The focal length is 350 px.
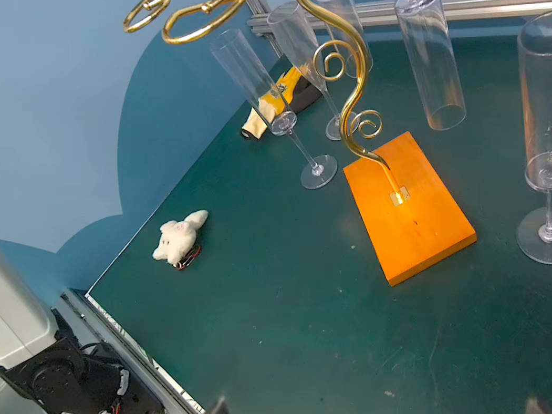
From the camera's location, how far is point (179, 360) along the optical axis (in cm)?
56.1

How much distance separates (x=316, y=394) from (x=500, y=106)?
1.499 feet

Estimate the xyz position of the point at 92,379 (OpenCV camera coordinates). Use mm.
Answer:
(-226, 210, 535)

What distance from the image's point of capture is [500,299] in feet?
1.094

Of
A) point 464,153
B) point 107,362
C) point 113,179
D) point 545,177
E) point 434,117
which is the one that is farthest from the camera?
point 113,179

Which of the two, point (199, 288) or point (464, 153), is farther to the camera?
point (199, 288)

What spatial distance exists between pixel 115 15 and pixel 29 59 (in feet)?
0.541

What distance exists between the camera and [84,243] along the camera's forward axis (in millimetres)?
844

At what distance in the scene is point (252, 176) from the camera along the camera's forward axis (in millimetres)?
723

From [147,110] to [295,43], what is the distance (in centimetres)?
43.7

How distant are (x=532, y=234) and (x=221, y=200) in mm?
549

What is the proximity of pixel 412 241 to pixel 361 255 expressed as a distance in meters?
0.081

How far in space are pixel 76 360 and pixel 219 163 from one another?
43.2 centimetres

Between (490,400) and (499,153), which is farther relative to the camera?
(499,153)

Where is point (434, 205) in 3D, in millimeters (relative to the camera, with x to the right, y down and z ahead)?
(204, -3, 423)

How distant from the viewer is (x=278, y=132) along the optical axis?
0.553 meters

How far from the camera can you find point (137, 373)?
585mm

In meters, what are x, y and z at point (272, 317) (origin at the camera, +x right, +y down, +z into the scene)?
(0.001, 0.143, 0.505)

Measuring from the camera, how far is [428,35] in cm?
32.1

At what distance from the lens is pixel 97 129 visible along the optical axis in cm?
81.6

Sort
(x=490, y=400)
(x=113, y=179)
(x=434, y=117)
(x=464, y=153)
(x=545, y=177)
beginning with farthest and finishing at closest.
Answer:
(x=113, y=179) > (x=464, y=153) > (x=434, y=117) > (x=490, y=400) > (x=545, y=177)

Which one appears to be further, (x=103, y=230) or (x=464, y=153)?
(x=103, y=230)

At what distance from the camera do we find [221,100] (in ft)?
3.152
